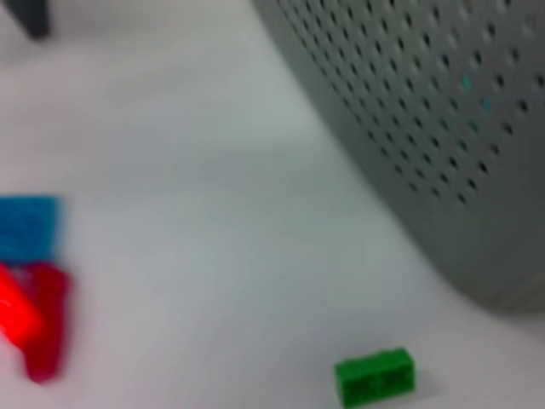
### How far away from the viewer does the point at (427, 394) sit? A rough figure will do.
Looks like 0.21 m.

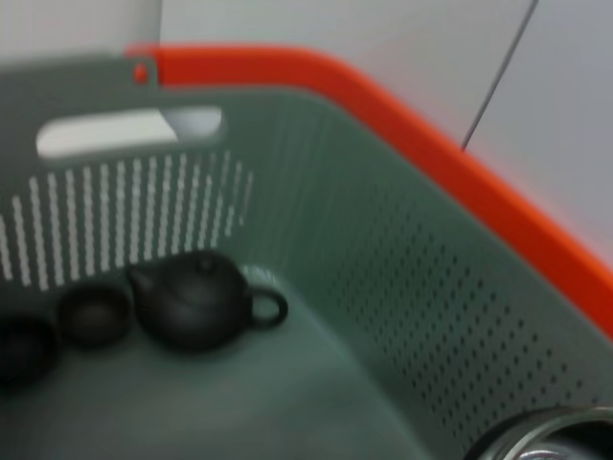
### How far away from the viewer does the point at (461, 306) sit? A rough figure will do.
Looks like 0.34 m.

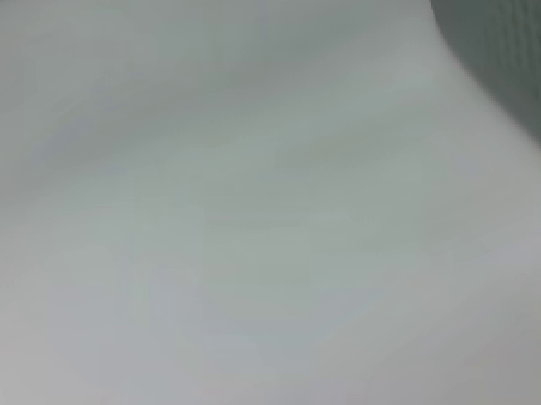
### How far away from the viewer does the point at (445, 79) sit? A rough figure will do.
Looks like 0.53 m.

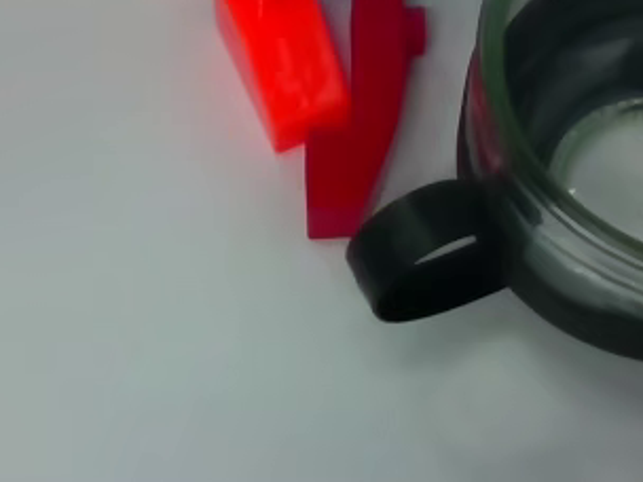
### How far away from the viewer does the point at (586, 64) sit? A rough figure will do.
Looks like 0.24 m.

